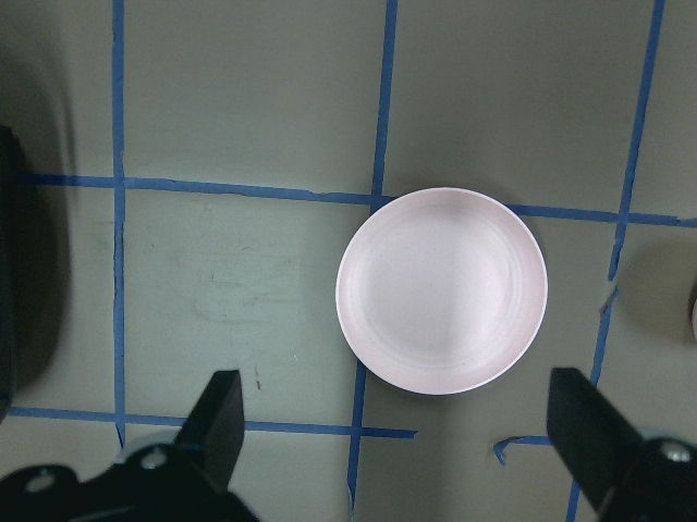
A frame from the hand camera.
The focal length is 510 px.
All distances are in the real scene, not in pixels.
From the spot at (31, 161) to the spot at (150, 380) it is 0.23 meters.
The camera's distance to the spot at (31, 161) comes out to 0.46 meters.
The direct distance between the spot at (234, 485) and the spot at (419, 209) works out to 0.34 meters.
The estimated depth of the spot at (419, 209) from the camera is 0.47 meters.
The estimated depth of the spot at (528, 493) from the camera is 0.54 meters.
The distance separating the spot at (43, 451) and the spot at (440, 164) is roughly 0.49 meters.
